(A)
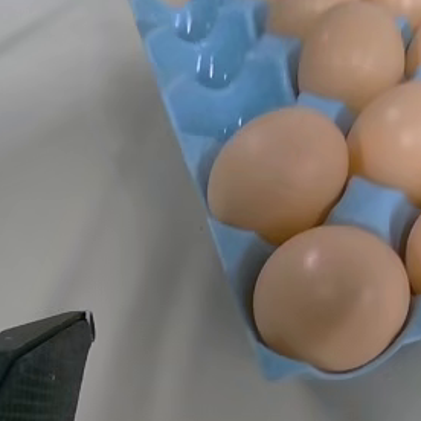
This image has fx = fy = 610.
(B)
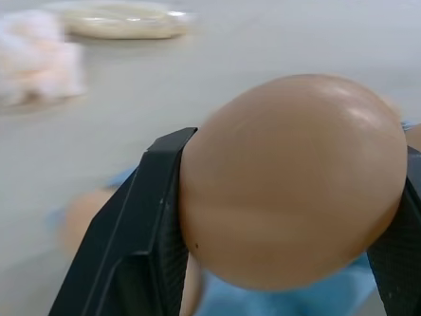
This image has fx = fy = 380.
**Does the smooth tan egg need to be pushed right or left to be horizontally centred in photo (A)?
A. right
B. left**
B

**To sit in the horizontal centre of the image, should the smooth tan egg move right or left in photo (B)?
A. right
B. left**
B

